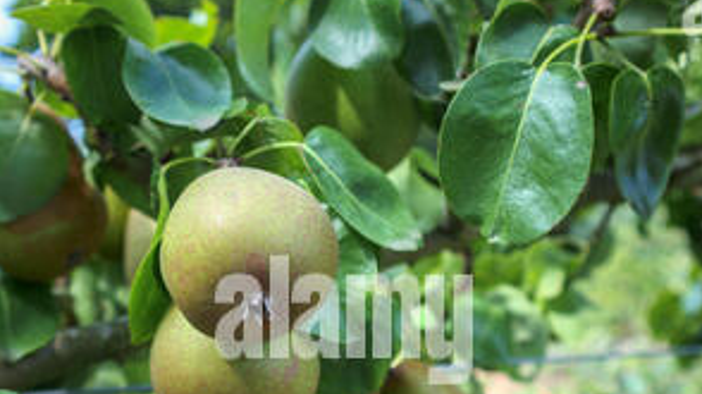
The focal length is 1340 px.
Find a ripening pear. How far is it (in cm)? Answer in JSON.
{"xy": [244, 242], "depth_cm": 48.3}
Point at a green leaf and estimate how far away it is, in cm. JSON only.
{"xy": [516, 149], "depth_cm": 52.4}
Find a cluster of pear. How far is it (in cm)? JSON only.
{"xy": [192, 280], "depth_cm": 49.0}
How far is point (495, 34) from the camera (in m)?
0.560
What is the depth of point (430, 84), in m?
0.605
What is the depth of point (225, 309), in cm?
49.9
